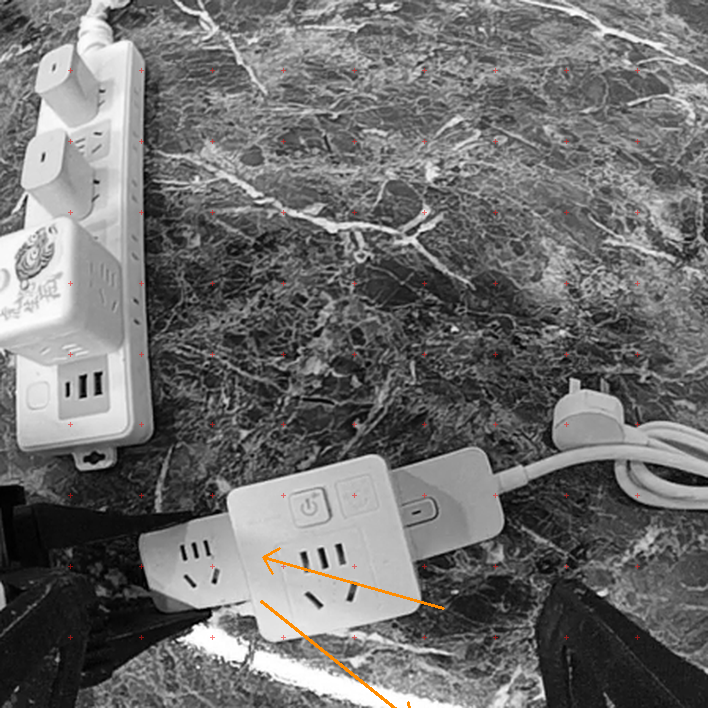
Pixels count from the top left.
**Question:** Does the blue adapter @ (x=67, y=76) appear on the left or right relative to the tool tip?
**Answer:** Left, judging by the image.

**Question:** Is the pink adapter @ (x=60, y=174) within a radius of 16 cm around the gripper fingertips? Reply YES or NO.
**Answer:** NO

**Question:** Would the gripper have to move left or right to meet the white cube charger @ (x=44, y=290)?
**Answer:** Easy: left.

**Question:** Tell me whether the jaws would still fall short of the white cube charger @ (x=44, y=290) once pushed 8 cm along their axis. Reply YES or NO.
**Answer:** YES

